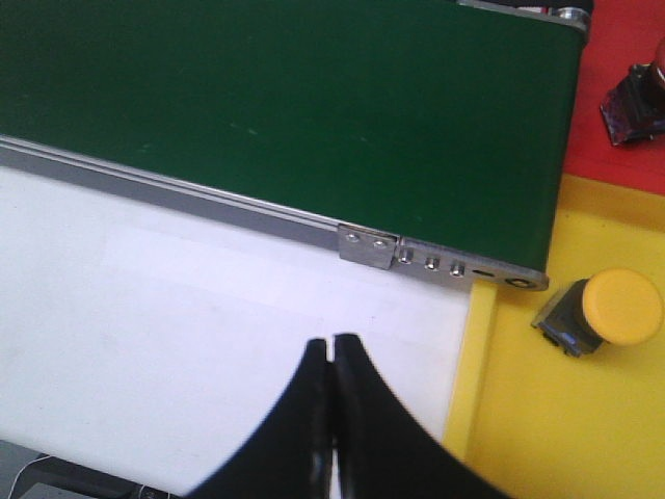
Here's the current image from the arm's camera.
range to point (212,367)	32 centimeters
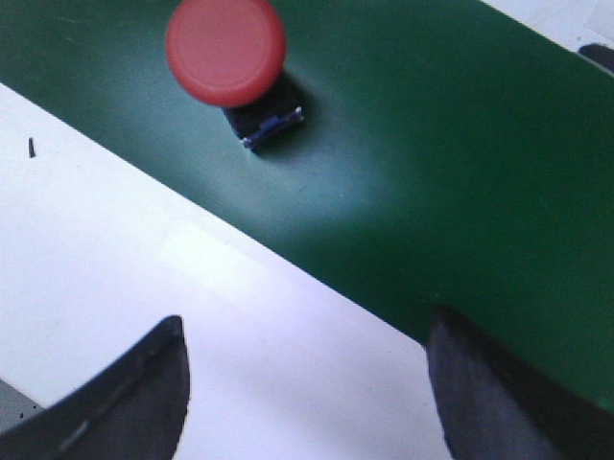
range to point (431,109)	22 centimeters
